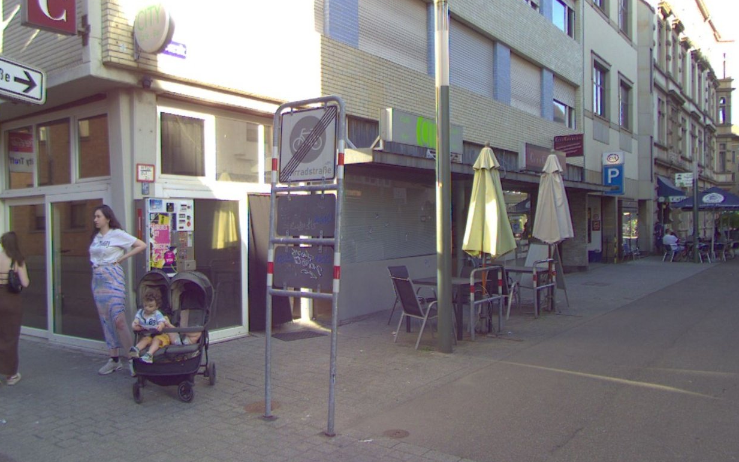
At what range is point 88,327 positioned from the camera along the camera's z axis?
27.5 ft

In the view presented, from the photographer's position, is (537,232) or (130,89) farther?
(537,232)

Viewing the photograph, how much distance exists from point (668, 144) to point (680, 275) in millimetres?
20913

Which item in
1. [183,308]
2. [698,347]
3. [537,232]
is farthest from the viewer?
[537,232]

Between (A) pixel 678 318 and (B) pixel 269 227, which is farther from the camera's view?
(A) pixel 678 318

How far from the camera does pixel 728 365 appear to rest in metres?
6.97

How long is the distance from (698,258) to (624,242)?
106 inches

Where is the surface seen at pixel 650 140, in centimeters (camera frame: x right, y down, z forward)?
(1379, -430, 3132)

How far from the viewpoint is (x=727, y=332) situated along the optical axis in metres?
8.92

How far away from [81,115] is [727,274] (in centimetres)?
1777

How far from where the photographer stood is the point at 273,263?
4917 millimetres

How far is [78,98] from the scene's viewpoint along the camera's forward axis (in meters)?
7.13

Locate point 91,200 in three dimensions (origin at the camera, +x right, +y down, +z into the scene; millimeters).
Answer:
(-3555, -370, 7165)

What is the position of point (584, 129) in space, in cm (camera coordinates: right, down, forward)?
(735, -336, 2158)

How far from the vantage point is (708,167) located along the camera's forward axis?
51.1m

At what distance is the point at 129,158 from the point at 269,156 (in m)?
2.22

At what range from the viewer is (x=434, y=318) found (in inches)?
297

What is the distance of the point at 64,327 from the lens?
7758 mm

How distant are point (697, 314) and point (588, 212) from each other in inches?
598

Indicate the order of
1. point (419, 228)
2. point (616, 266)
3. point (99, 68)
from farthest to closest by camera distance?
point (616, 266) > point (419, 228) > point (99, 68)

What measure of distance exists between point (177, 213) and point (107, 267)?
108cm

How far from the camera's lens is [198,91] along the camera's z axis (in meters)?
7.25

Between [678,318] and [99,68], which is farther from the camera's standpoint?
[678,318]
